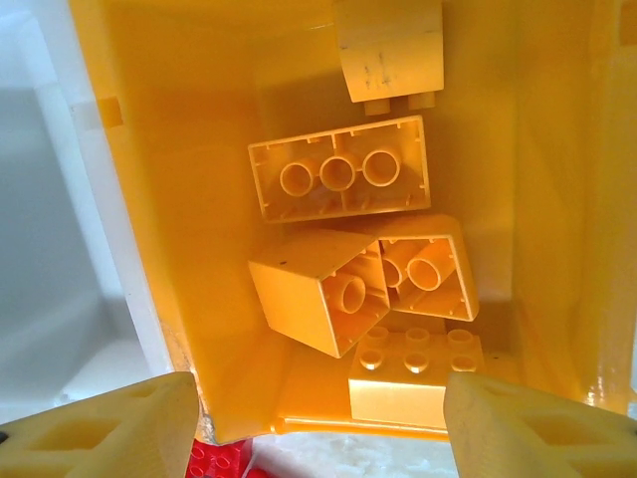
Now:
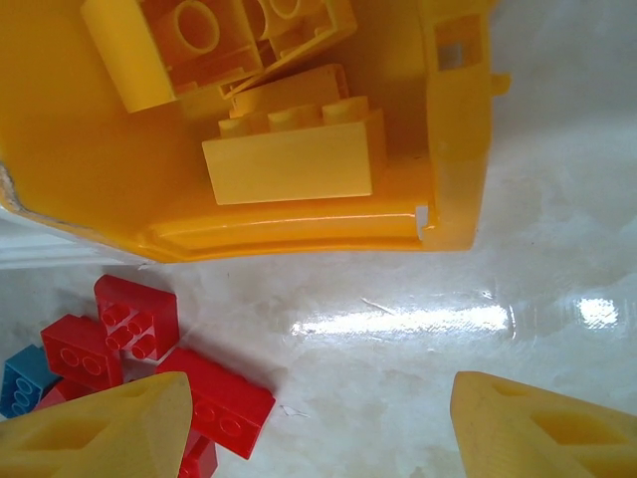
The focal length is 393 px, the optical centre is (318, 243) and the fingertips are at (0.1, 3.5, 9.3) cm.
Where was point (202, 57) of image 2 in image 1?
[353, 314]
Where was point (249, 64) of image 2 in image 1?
[381, 307]
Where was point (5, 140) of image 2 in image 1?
[211, 397]
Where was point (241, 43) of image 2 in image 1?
[377, 293]
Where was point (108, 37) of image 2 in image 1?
[276, 292]
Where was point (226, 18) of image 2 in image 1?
[369, 276]
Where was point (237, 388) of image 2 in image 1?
out of view
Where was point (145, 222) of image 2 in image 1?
[274, 408]
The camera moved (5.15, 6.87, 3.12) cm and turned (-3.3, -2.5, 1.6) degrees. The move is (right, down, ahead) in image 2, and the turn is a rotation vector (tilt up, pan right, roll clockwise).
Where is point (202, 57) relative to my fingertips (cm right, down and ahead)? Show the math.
In image 1: (353, 314)
Lens distortion: small
Corrected for the turn = (353, 314) rotated by (3.3, 2.5, -1.6) degrees = (372, 290)
Shift in y = 290 − 57 = 233 px
Pixels from centre = 290 − 243 = 47 px
Depth = (focal length × move down − pixels from centre × move ahead) ÷ shift = (393 × 6.87 − 47 × 3.12) ÷ 233 = (2699.91 − 146.64) ÷ 233 = 2553.27 ÷ 233 = 11.0 cm
Right of the camera = (x − centre x) × depth ÷ focal length = (202 − 318) × 11.0 ÷ 393 = -3.2 cm
Down from the camera = (y − centre y) × depth ÷ focal length = (57 − 243) × 11.0 ÷ 393 = -5.2 cm
Offset = (right, down, depth) − fingertips = (-3.2, -5.2, 11.0) − (0.1, 3.5, 9.3) = (-3.3, -8.7, 1.7) cm
Between the fingers? no
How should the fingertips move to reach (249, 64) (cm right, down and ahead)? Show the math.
In image 1: (381, 307)
Lens distortion: small
Corrected for the turn = (381, 307) rotated by (3.3, 2.5, -1.6) degrees = (400, 282)
Shift in y = 282 − 64 = 218 px
Pixels from centre = 282 − 243 = 39 px
Depth = (focal length × move down − pixels from centre × move ahead) ÷ shift = (393 × 6.87 − 39 × 3.12) ÷ 218 = (2699.91 − 121.68) ÷ 218 = 2578.23 ÷ 218 = 11.8 cm
Right of the camera = (x − centre x) × depth ÷ focal length = (249 − 318) × 11.8 ÷ 393 = -2.1 cm
Down from the camera = (y − centre y) × depth ÷ focal length = (64 − 243) × 11.8 ÷ 393 = -5.4 cm
Offset = (right, down, depth) − fingertips = (-2.1, -5.4, 11.8) − (0.1, 3.5, 9.3) = (-2.2, -8.9, 2.5) cm
Between the fingers? no
